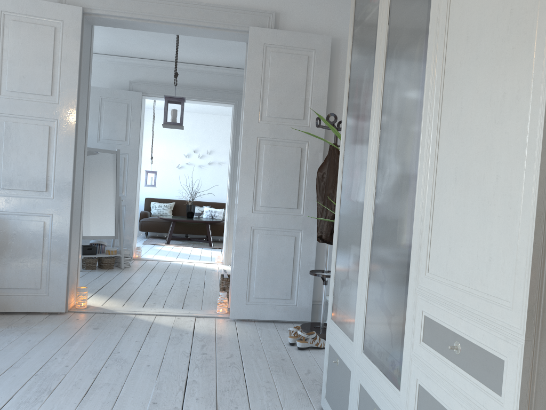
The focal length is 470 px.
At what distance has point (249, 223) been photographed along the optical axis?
149 inches

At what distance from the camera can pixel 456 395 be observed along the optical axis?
1.10 metres

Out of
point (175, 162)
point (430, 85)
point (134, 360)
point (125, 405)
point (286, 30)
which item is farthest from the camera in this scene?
point (175, 162)

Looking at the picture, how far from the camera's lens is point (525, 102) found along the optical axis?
93 centimetres

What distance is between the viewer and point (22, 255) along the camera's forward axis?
11.6 ft

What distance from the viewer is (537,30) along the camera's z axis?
0.90 metres

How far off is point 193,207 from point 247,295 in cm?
581

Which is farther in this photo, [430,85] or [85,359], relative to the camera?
[85,359]

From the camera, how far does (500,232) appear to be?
98 centimetres

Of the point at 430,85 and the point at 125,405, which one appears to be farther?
the point at 125,405

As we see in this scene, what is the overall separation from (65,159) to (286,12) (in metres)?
2.10

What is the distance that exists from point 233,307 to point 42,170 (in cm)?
180

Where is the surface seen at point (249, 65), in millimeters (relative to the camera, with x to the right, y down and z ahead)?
(-188, -1167, 3738)

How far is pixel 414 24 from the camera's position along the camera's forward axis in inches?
152

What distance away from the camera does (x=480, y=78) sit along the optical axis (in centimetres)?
110

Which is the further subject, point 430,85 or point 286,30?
point 286,30

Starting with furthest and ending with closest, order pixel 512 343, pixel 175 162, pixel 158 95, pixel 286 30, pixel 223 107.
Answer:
pixel 175 162
pixel 223 107
pixel 158 95
pixel 286 30
pixel 512 343

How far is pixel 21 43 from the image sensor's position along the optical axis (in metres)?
3.47

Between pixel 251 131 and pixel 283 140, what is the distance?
26 centimetres

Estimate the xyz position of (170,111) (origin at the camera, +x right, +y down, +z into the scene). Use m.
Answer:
(-1.10, -1.09, 5.08)

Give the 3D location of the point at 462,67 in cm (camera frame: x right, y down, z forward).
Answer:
(47, -37, 119)

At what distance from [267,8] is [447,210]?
10.3 ft

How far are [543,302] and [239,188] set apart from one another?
3.01 metres
